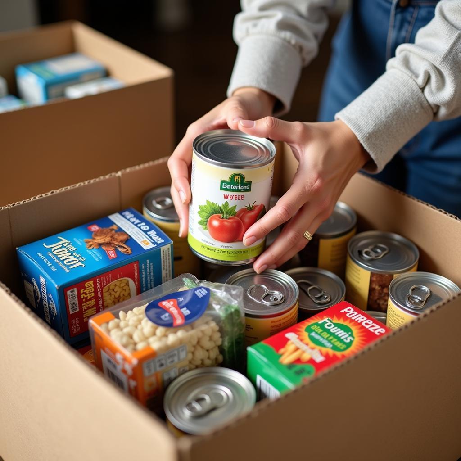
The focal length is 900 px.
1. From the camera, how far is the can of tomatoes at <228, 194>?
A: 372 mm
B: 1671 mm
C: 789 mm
C
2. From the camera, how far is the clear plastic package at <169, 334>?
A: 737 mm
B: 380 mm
A
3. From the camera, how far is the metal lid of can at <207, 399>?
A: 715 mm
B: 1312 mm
A
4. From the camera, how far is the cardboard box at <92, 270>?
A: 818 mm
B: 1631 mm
A
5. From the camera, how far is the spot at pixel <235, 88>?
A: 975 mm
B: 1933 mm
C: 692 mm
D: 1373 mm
A
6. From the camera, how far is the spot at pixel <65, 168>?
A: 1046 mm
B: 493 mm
A
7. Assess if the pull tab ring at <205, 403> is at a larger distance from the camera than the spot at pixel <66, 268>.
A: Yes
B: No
B
